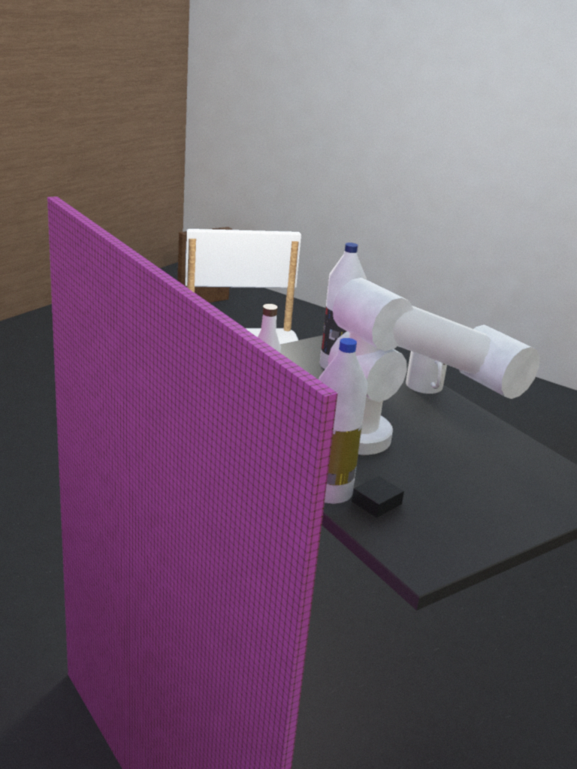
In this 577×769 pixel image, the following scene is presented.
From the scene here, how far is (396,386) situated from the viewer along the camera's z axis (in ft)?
5.689

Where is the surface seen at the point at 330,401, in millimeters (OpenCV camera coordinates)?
(51, 21, 1058)

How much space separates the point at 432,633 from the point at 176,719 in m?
1.094

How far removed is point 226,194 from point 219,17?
94.7 cm

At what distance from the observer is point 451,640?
2.547 metres

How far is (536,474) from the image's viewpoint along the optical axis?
175.0cm

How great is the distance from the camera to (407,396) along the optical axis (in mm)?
2019

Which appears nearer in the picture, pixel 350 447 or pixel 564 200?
pixel 350 447

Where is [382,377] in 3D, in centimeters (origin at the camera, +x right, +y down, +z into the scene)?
(18.6, -1.4, 169.7)

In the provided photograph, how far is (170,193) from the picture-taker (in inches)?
199.80

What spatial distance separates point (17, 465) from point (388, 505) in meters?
1.993

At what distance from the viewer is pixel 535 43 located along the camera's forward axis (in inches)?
147.39

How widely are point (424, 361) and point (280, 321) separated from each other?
8.721 ft

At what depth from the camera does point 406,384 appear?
2.071 m

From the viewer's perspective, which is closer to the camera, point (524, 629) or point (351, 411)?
point (351, 411)

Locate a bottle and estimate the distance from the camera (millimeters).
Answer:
[345, 420], 1520 millimeters

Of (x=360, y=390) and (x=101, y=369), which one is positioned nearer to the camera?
(x=360, y=390)

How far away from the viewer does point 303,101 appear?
4495 mm
